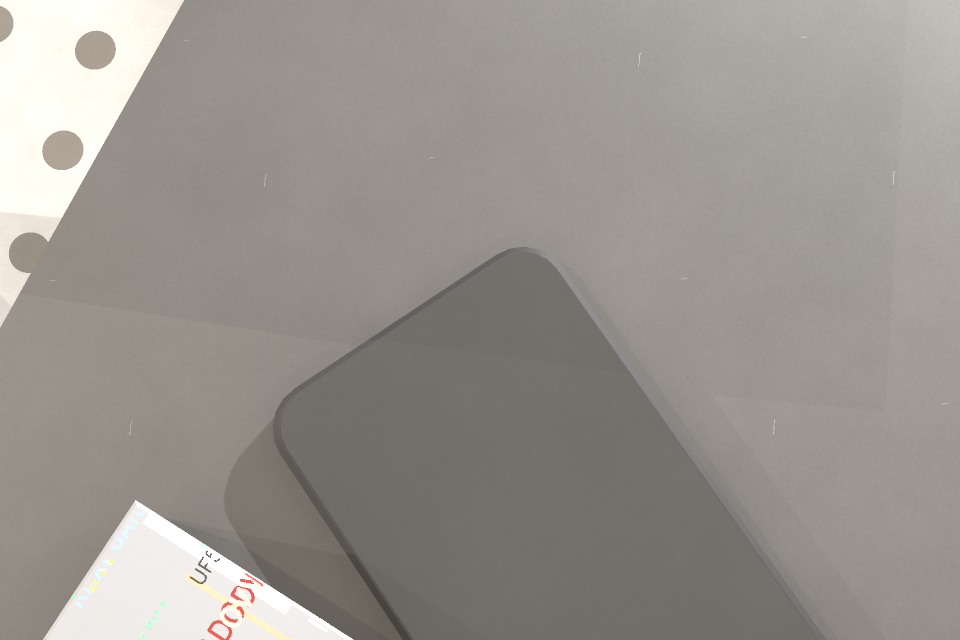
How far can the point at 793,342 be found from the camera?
47.2 centimetres

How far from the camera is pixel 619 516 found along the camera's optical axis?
1.498 feet

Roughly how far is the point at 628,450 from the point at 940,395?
0.073m

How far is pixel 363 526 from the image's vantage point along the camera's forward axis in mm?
457

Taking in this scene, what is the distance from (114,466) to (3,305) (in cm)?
57.1

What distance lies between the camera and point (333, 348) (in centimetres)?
47.5

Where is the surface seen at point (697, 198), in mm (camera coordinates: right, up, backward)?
(51, 28, -480)

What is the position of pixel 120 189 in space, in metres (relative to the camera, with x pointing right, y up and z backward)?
(-0.084, 0.031, -0.484)

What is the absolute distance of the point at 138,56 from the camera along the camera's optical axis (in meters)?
1.045

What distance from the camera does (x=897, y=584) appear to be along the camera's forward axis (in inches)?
18.12

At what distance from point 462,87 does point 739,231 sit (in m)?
0.073

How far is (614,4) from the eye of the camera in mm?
491

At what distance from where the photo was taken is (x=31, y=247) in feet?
3.364

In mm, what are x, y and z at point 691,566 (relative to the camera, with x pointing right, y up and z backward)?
(46, -54, -454)

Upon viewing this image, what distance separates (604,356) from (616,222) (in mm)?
35

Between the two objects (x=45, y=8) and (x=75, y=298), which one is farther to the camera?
(x=45, y=8)

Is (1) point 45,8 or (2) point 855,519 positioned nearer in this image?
(2) point 855,519

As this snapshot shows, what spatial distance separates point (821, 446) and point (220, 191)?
0.495 feet

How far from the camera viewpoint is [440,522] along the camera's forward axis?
1.500ft

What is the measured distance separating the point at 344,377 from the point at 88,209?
7.5cm

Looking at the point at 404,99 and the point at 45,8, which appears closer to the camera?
the point at 404,99
